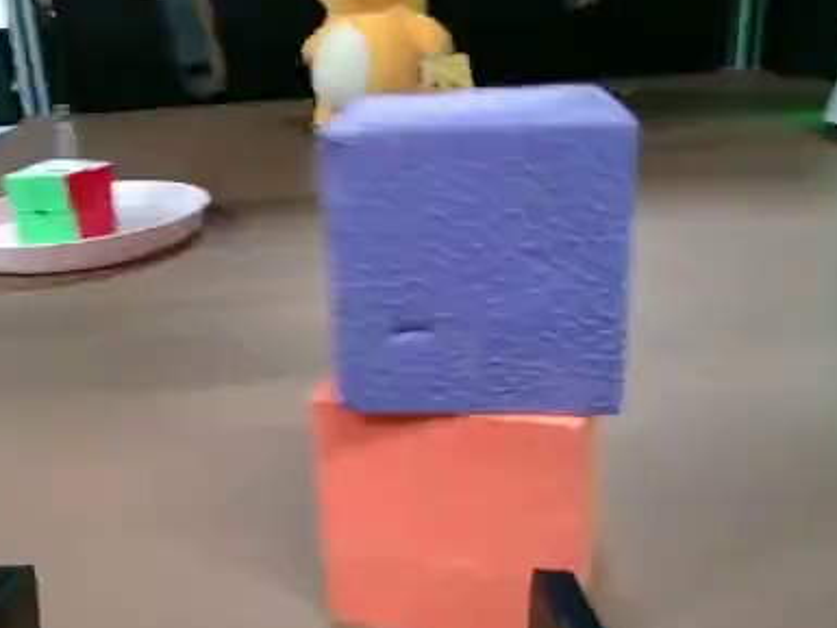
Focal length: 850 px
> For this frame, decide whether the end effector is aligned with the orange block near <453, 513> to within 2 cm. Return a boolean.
false
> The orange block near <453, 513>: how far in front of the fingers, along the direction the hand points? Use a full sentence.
The forward distance from the fingertips along the tool axis to the orange block near <453, 513> is 3.5 cm.
